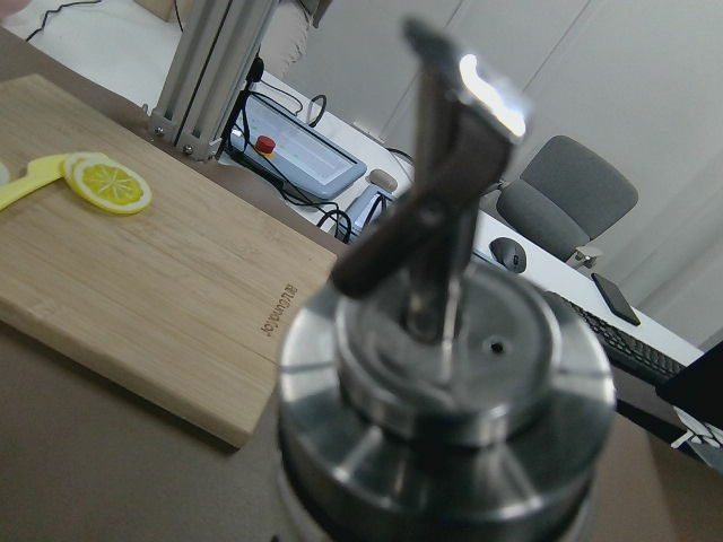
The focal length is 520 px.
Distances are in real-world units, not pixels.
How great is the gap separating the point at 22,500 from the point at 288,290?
23.4 cm

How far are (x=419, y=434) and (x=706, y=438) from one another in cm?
91.5

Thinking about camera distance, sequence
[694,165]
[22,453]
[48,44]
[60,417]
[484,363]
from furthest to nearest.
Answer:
1. [694,165]
2. [48,44]
3. [60,417]
4. [22,453]
5. [484,363]

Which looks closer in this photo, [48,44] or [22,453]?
[22,453]

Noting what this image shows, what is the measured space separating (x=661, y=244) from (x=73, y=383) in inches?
97.32

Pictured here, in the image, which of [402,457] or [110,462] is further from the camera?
[110,462]

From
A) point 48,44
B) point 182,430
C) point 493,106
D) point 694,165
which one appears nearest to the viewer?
point 493,106

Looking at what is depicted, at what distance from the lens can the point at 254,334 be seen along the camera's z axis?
37.7 cm

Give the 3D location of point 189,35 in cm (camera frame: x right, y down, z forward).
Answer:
(-16.0, -21.5, 48.0)

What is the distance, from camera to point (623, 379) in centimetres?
77.1

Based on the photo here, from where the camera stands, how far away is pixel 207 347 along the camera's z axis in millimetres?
346

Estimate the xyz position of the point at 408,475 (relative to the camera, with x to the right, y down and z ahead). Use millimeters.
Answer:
(10, 45, 115)

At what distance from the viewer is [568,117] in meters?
2.21

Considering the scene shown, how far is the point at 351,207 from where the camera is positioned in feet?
2.73

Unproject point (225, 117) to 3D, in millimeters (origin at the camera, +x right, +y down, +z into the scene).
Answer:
(-140, -154, 533)

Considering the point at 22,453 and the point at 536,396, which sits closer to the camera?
the point at 536,396

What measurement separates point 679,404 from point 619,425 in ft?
0.37

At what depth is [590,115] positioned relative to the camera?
2183 mm

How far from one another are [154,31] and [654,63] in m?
1.89

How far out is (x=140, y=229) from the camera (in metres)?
0.40

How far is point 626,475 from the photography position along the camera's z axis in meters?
0.52

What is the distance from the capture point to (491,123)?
0.10 meters

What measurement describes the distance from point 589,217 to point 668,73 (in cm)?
63.9
